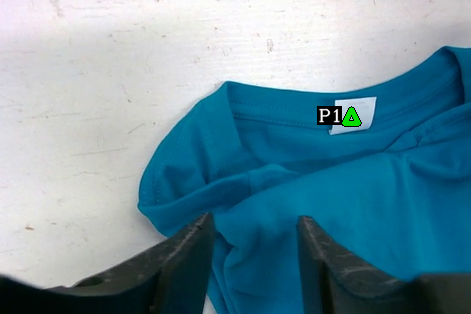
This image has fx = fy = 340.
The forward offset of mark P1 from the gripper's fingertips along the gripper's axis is 7.7 centimetres.
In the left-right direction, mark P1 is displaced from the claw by 5.6 centimetres right.
